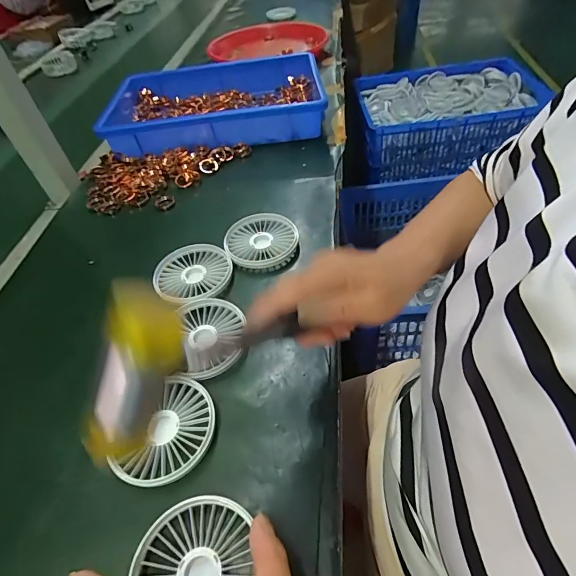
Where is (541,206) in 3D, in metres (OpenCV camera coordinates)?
(0.161, -0.052, 0.241)

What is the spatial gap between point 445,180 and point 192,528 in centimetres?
108.9

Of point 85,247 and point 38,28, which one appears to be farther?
point 38,28

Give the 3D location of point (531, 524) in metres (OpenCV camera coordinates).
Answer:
(0.109, 0.105, 0.170)

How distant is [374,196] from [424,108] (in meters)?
0.561

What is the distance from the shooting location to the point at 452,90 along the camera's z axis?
150.8 centimetres

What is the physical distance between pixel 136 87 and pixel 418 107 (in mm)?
1111

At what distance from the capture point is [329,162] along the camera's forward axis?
1.899ft

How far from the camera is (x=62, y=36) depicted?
3.283 ft

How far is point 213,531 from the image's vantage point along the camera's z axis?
0.265 m

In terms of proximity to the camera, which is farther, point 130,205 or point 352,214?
point 352,214

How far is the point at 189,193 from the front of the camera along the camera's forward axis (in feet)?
1.801

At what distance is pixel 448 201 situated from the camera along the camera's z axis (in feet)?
1.220

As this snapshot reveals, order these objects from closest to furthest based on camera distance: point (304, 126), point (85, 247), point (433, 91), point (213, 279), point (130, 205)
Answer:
1. point (213, 279)
2. point (85, 247)
3. point (130, 205)
4. point (304, 126)
5. point (433, 91)

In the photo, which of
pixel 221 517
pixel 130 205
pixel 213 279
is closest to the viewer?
pixel 221 517

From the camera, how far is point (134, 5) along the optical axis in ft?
4.379

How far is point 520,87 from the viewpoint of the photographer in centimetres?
144.7

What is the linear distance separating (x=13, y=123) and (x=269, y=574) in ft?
1.826

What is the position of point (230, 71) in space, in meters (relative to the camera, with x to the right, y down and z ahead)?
(-0.107, -0.407, 0.716)

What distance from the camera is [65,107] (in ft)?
3.694

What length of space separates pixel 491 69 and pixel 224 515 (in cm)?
182.8

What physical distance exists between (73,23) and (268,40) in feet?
1.768

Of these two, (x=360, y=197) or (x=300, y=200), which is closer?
(x=300, y=200)
